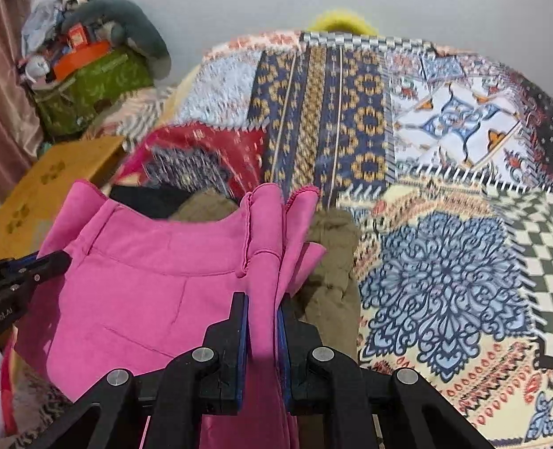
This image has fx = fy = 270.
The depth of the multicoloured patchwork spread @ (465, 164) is 0.23 metres.
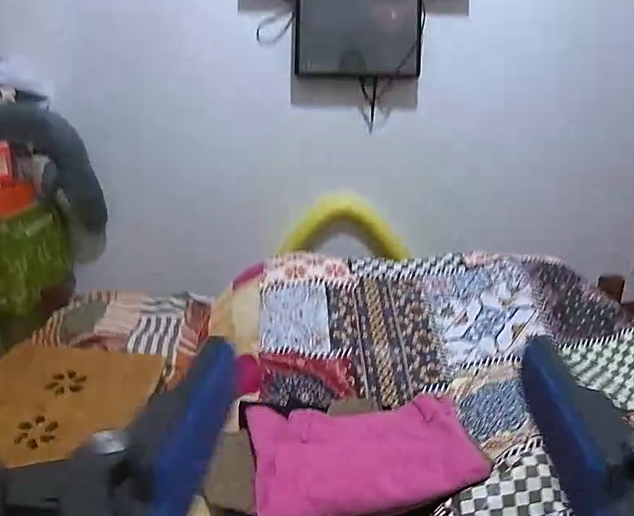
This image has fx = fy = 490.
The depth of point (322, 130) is 1.58 metres.
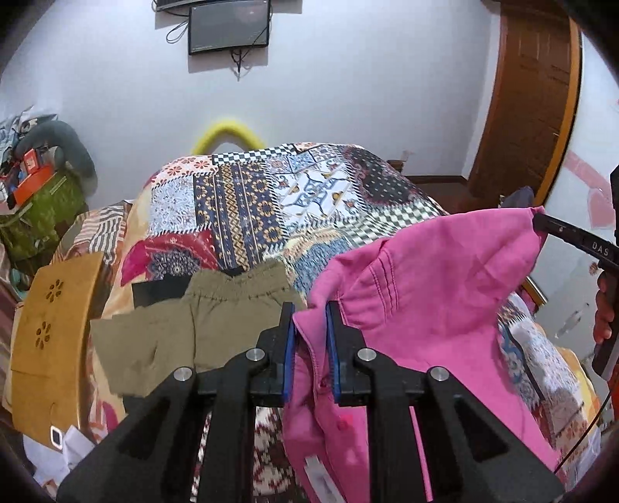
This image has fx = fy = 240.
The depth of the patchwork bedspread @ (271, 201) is 0.54 metres.
